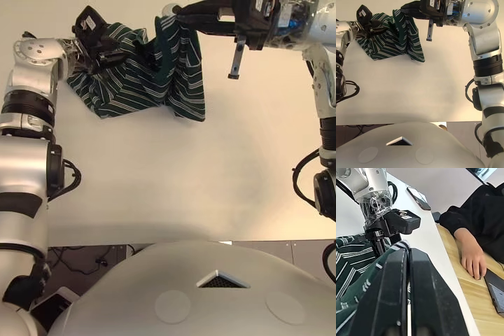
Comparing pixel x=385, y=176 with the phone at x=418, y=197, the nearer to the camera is pixel x=385, y=176.
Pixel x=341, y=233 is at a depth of 0.35 metres.
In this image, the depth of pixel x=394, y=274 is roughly 0.07 metres.
